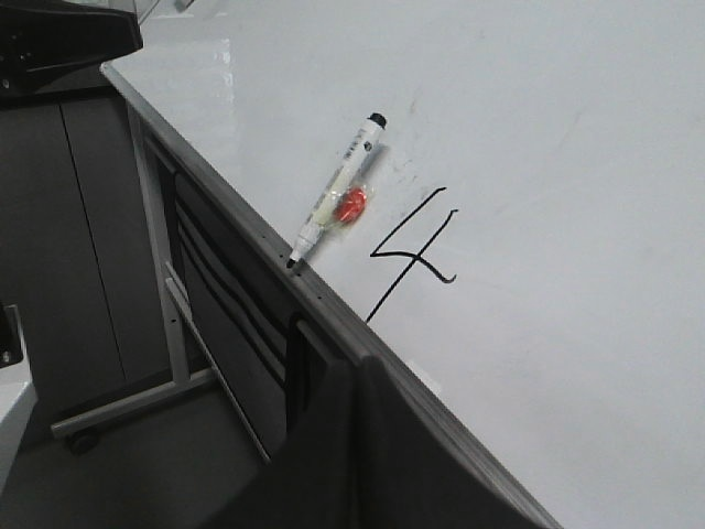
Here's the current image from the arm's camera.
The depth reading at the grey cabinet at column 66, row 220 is 1.008 m.
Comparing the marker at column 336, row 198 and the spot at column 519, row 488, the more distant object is the marker at column 336, row 198.
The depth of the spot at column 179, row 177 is 0.627 m.
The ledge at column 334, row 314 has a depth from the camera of 0.365 m.
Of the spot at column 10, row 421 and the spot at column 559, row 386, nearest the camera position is the spot at column 559, row 386.
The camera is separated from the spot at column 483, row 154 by 0.355 m.
